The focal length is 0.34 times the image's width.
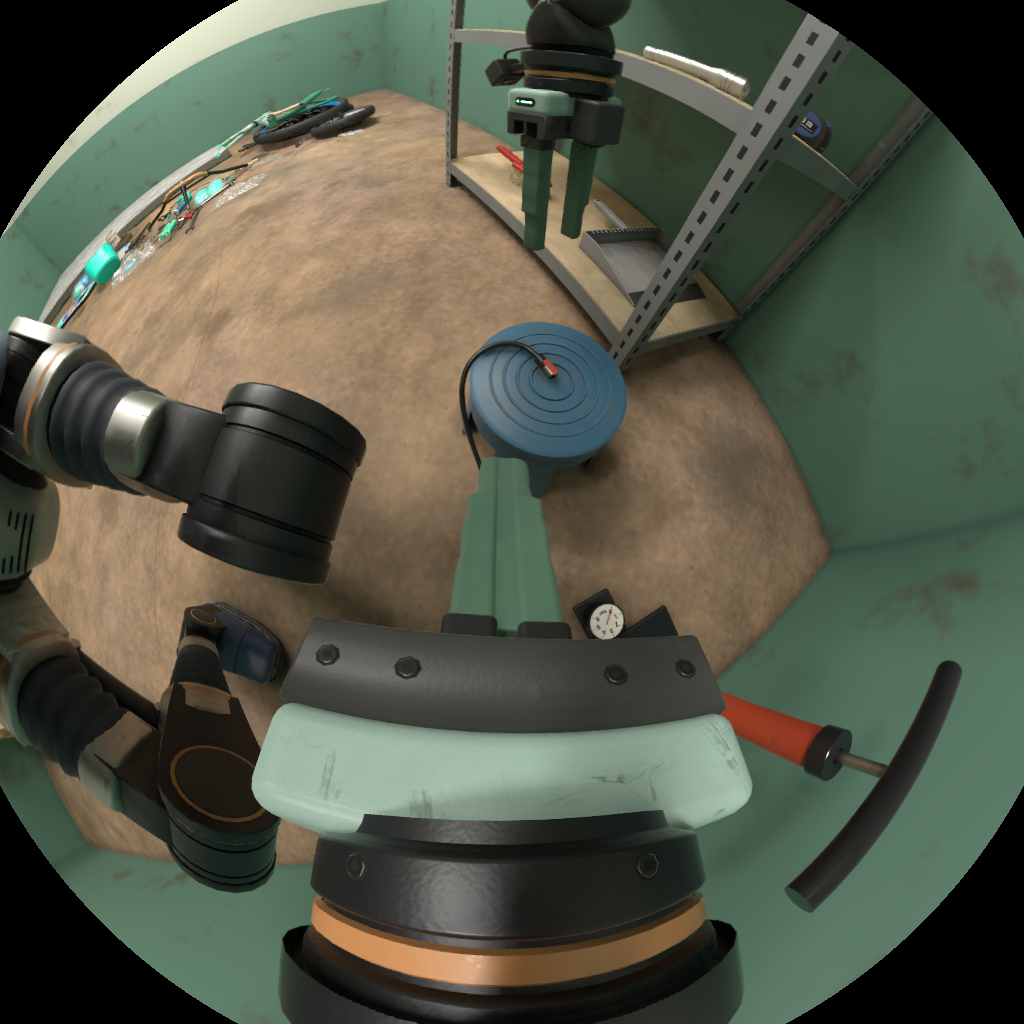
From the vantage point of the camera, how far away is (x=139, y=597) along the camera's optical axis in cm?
45.5

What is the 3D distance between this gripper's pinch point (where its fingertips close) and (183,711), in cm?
37.2

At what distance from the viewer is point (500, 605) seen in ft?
0.275

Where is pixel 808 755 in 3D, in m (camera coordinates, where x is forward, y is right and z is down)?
(0.142, 0.214, 0.175)

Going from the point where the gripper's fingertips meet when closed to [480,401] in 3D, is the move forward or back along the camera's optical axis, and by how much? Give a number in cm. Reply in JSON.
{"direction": "forward", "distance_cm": 26.6}

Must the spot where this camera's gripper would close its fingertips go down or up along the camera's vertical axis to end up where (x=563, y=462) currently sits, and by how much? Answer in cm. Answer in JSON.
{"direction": "up", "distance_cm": 4.9}

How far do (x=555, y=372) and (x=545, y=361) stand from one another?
0.069 feet

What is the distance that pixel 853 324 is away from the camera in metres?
0.379

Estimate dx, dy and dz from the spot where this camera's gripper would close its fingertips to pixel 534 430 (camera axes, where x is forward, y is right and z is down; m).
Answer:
(0.266, 0.033, -0.084)

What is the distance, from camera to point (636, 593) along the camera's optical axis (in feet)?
1.910

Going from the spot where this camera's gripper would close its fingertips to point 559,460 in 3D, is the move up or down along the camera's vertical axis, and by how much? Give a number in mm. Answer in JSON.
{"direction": "up", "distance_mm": 48}

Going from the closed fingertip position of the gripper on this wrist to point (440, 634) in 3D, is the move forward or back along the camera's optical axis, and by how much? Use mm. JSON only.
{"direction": "back", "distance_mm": 106}

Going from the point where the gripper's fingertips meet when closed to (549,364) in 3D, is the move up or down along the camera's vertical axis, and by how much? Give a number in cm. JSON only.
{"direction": "up", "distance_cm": 17.7}

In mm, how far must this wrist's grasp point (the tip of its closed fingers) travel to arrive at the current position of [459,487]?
426

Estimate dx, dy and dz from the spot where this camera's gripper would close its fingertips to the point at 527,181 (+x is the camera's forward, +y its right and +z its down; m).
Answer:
(0.016, 0.016, -0.235)

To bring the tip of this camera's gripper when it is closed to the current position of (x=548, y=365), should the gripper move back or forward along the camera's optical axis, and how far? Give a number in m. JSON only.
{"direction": "forward", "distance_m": 0.266}

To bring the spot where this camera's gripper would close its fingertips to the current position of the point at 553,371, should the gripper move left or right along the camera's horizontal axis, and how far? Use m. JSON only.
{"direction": "right", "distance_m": 0.059}

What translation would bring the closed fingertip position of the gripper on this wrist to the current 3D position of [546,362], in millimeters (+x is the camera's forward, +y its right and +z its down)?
(266, 50, -180)
